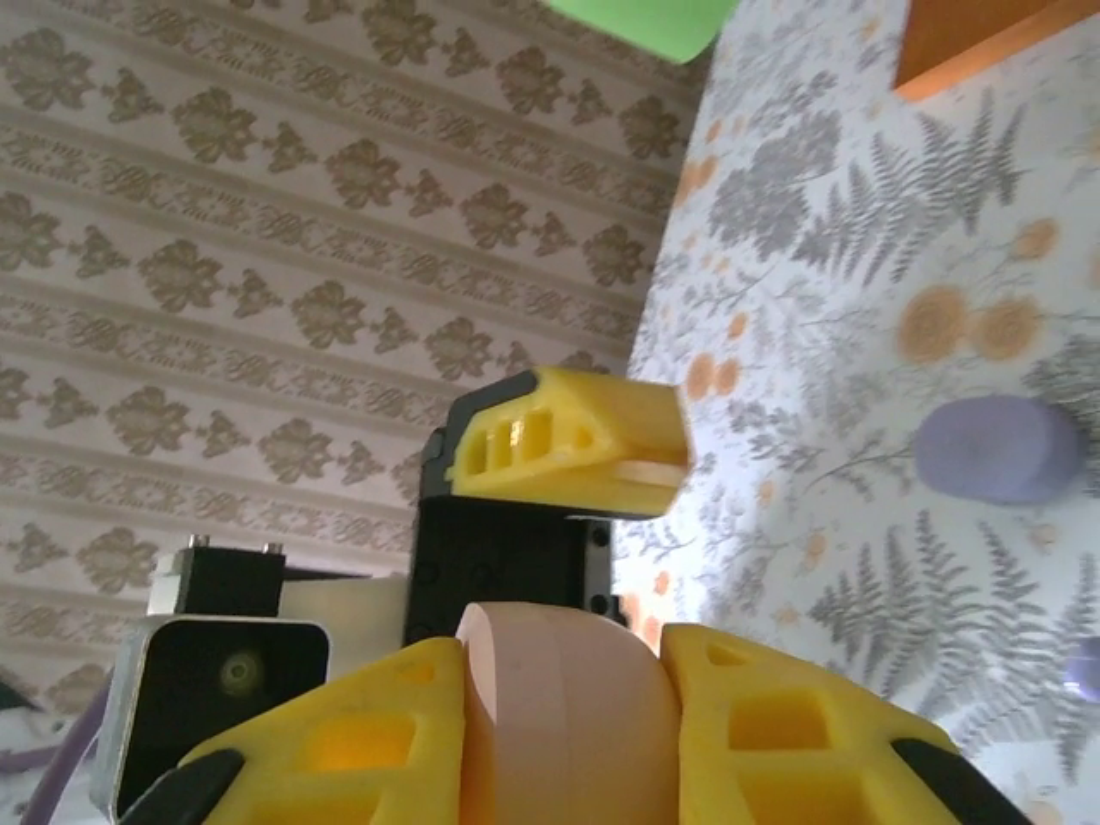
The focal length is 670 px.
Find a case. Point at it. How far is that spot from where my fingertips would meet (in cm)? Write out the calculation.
Where the fingertips would meet: pixel (563, 667), depth ≈ 9.3 cm
Case: pixel (559, 722), depth ≈ 6.8 cm
Forward = object depth − fingertip depth = 6.8 − 9.3 = -2.5 cm
Right of the fingertips ≈ -0.1 cm
Down from the fingertips ≈ -0.4 cm
Distance = √(forward² + right² + down²) = √((-2.5)² + (-0.1)² + (-0.4)²) = 2.5 cm
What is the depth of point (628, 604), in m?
0.560
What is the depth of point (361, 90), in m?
0.642
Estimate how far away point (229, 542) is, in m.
0.673
